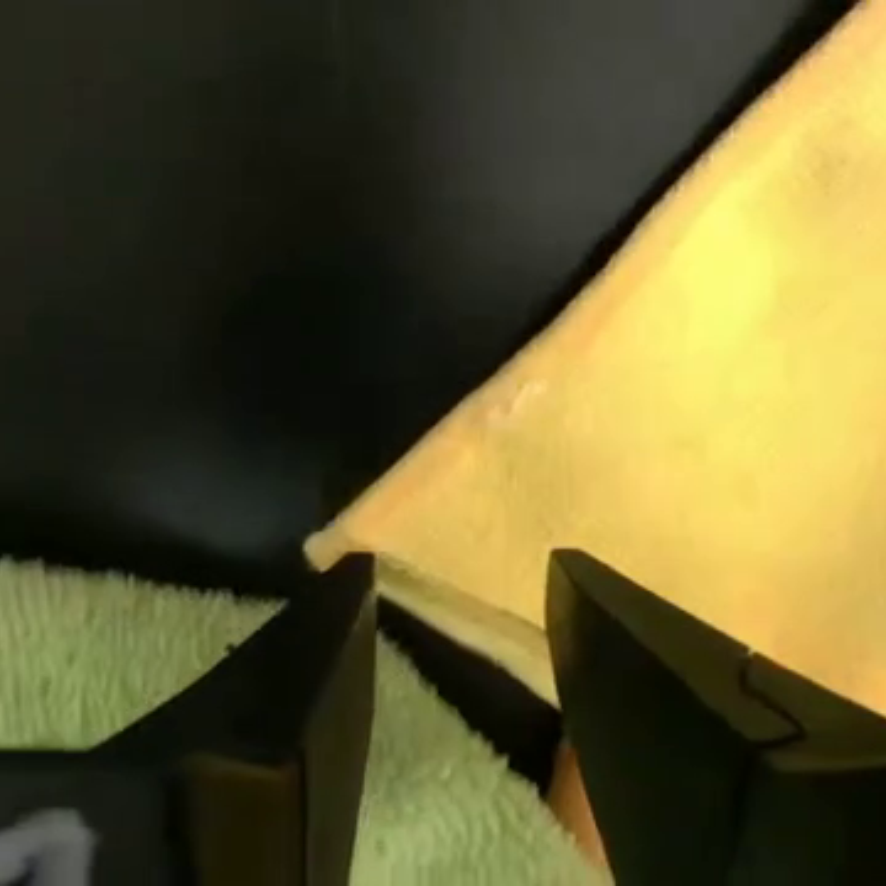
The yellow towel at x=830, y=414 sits 0.07 m from the gripper's fingertips.
